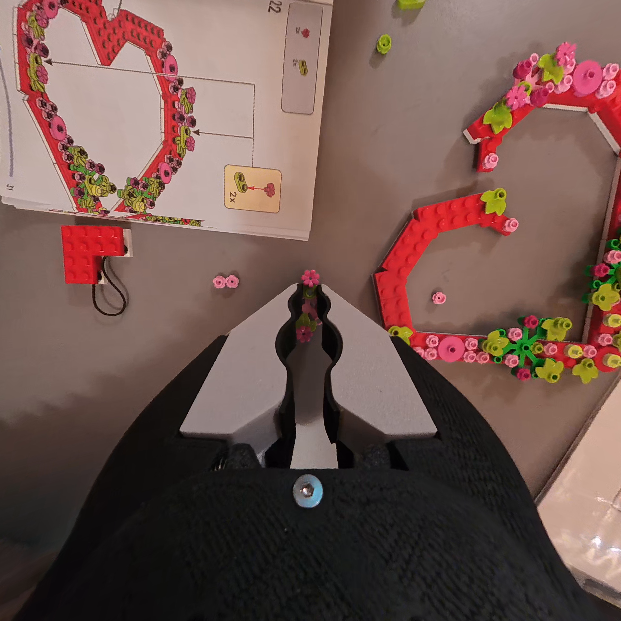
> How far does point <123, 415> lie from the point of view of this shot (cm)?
It's about 17.0 cm away.
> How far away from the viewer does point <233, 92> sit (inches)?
Roughly 5.5 in.
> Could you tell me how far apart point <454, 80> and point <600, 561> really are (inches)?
That's roughly 13.3 in.
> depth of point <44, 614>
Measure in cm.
It's roughly 4.0 cm from the lens.
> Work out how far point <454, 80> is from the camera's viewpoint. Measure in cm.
Close to 14.8 cm.
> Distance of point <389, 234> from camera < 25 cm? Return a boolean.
true
